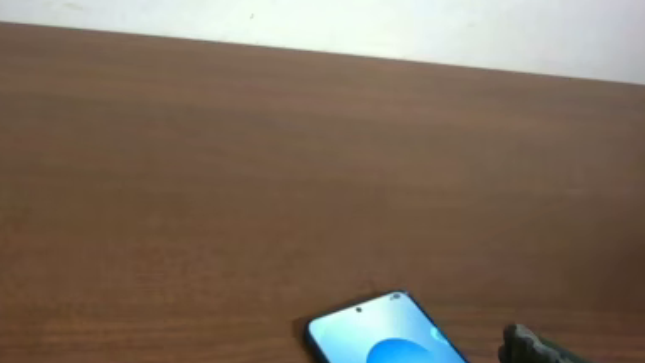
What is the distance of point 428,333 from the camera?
32.3 centimetres

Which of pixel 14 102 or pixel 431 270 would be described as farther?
pixel 14 102

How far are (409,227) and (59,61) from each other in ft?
1.16

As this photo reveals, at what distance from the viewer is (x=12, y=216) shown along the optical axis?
0.32m

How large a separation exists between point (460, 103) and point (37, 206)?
1.445 feet

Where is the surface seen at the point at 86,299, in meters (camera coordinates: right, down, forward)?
(-0.131, 0.066, 0.291)

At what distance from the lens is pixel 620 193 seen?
1.738 ft

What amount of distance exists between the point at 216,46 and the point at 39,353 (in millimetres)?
410

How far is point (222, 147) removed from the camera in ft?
1.45

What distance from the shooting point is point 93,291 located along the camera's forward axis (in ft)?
0.97

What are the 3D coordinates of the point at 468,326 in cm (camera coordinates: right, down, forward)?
(8.7, 8.8, 35.0)

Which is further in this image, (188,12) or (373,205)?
(188,12)

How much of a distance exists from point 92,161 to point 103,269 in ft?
0.36

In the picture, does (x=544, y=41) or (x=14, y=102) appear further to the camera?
(x=544, y=41)

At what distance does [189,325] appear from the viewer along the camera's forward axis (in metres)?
0.30

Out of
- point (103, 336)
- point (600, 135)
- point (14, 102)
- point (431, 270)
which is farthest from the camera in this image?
point (600, 135)

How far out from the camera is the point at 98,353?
0.877 feet

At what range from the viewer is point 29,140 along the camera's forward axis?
388 mm

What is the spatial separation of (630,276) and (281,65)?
368 mm

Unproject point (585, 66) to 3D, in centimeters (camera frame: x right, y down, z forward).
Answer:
(32.9, -14.6, 74.1)

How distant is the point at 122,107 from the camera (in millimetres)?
453

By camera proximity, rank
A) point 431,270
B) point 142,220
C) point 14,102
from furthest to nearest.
1. point 14,102
2. point 431,270
3. point 142,220

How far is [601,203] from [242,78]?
1.130 feet
